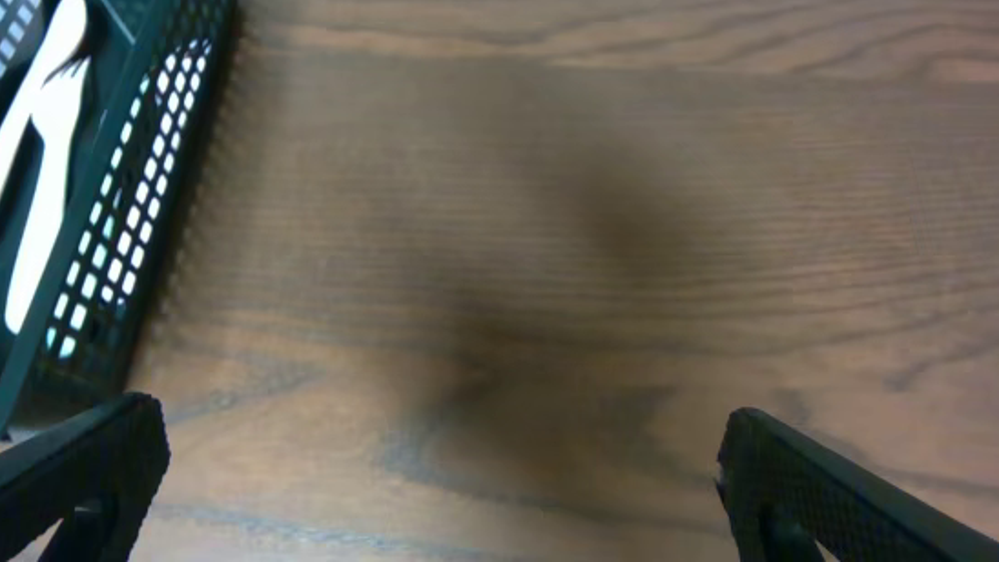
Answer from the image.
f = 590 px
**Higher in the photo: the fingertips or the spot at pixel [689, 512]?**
In the photo, the fingertips appear higher than the spot at pixel [689, 512].

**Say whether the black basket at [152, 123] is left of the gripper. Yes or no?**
Yes.

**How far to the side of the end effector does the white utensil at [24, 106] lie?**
That's 8.7in left.

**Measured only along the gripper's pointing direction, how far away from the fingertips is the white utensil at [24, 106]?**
About 9.4in.

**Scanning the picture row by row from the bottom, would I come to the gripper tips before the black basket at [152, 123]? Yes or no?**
Yes.

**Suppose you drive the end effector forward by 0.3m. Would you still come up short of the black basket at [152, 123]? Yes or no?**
No.

